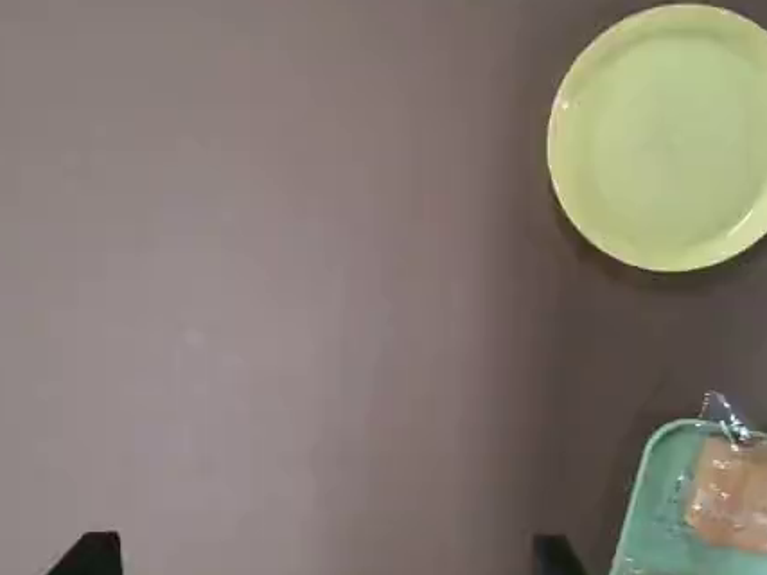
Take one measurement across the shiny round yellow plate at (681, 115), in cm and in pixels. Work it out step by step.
Real size: about 18.6 cm
Opposite edges: (679, 4), (679, 270)
Apparent size = 270 - 4 = 266 px
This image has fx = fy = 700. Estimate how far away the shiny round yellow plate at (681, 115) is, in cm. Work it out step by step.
Depth = focal length * real size / apparent size = 700 * 18.6 / 266 = 48.9 cm
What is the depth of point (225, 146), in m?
0.525
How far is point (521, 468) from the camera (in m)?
0.551
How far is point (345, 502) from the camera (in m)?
0.561
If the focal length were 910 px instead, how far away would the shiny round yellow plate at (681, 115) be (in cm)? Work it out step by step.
Depth = focal length * real size / apparent size = 910 * 18.6 / 266 = 63.6 cm
